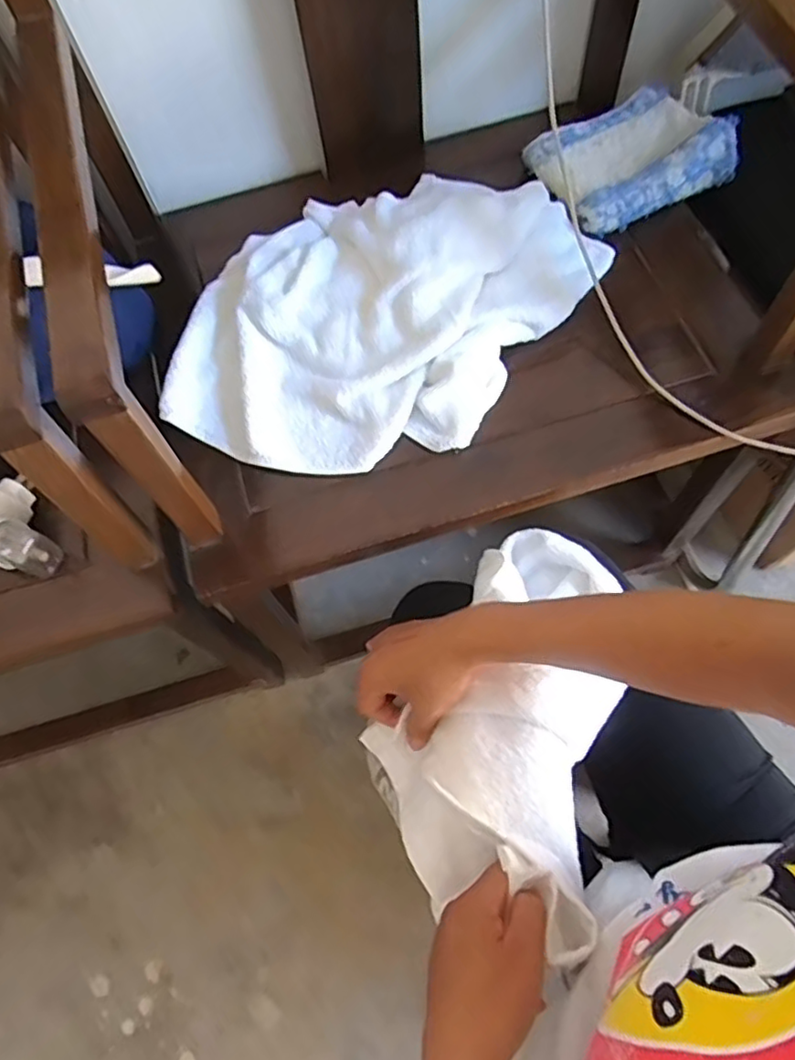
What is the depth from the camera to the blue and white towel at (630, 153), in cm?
67.9
